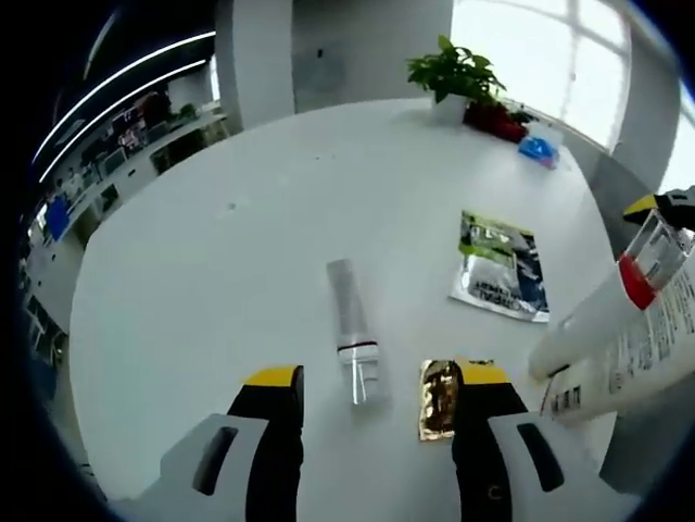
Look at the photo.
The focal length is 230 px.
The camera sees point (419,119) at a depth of 72.1 cm.
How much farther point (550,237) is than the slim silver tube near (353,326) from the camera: 11.8 cm.
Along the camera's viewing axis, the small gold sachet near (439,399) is 14.4 cm out.
